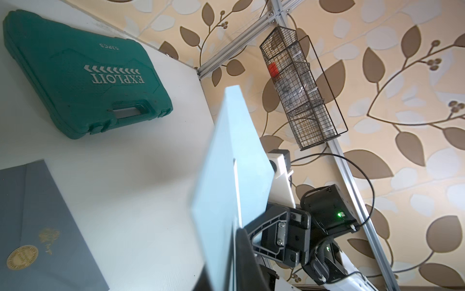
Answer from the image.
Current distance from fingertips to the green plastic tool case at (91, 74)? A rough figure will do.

15 in.

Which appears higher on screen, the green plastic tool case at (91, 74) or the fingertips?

The green plastic tool case at (91, 74).

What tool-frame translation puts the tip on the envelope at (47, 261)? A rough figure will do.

10 in to the left, then 6 in down, then 3 in forward.

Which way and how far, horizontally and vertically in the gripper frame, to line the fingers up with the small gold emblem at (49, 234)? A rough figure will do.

10 in to the left, then 5 in down.

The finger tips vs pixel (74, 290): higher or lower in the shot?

Higher.

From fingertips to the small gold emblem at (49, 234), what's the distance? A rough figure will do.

12 in.

